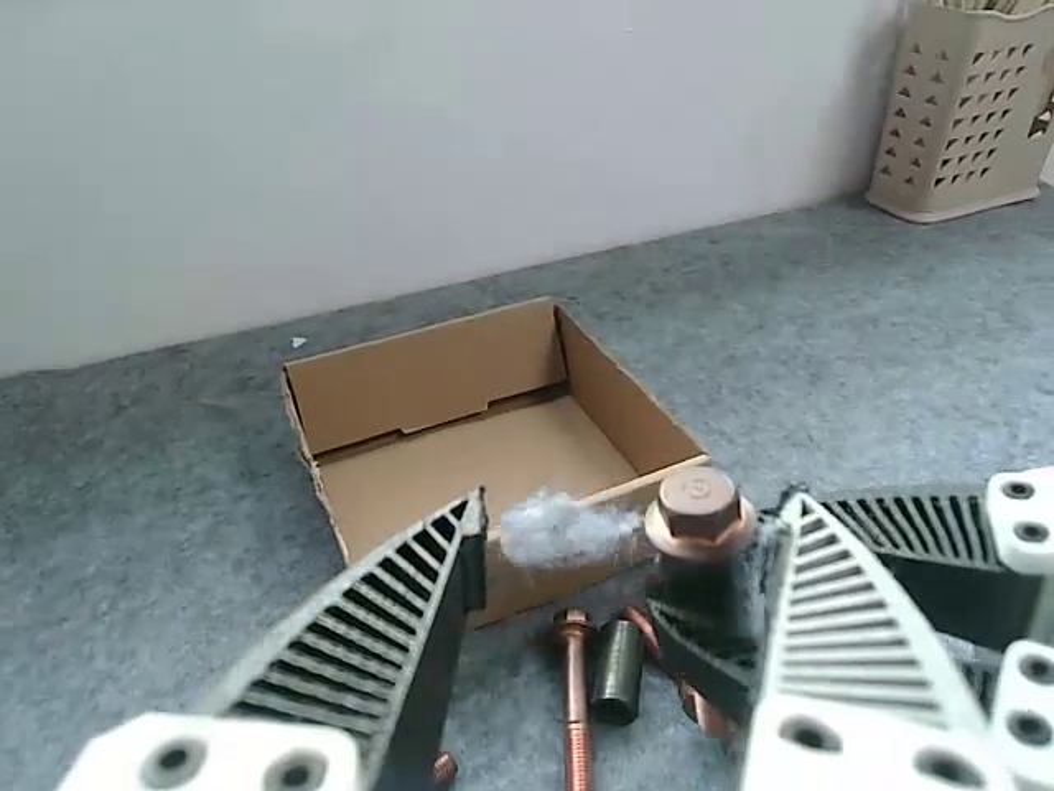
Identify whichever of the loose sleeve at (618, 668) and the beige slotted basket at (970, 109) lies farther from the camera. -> The beige slotted basket is deeper.
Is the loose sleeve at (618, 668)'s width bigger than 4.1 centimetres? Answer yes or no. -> no
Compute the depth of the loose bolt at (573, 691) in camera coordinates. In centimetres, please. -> Its depth is about 27.7 centimetres.
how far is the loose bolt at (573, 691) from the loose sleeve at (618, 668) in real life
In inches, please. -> 0.7 inches
